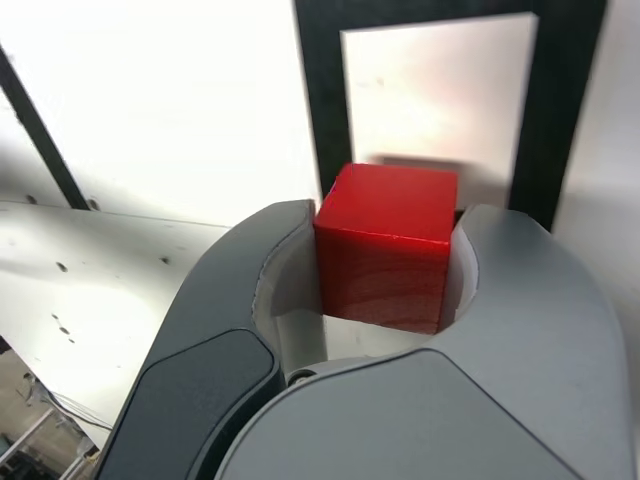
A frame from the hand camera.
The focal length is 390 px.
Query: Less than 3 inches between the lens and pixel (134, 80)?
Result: No
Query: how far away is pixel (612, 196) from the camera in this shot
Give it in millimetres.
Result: 138 millimetres
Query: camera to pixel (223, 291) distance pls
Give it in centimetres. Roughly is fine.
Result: 8 centimetres
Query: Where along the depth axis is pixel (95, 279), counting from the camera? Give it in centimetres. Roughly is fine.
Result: 31 centimetres
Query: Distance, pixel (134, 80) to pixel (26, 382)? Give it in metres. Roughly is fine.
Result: 3.69 metres
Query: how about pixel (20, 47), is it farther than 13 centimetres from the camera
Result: Yes
